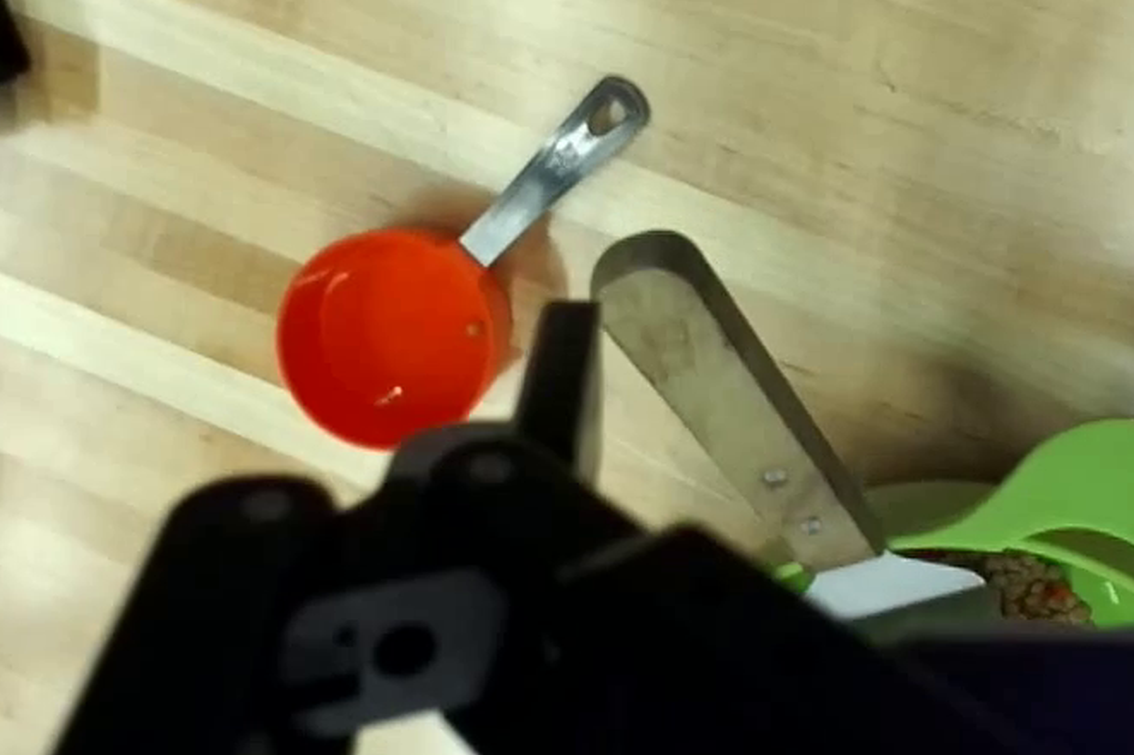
Select farther or closer: relative to the camera, which way must the wooden handle move to reach the red measuring cup?
(A) farther
(B) closer
(A) farther
Would the red measuring cup need to be nudged right or left to be horizontally centred in the image?
(A) right
(B) left
(A) right
Relative to the red measuring cup, is the wooden handle on the left or the right in the image?
(A) left
(B) right
(B) right
Check this for me: is the wooden handle wider than 2in?
(A) No
(B) Yes
(A) No
